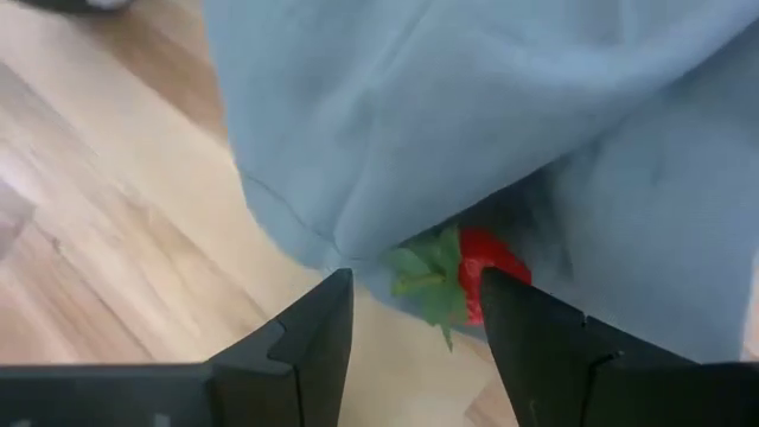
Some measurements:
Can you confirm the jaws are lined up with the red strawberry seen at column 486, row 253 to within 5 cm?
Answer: Yep
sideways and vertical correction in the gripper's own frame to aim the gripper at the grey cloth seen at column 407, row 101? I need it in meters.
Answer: 0.004 left and 0.049 up
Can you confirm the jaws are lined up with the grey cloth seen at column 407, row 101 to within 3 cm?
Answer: Nope
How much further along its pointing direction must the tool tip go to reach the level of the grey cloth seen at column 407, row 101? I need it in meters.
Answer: 0.009
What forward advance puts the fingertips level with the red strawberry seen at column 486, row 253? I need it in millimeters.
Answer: 13
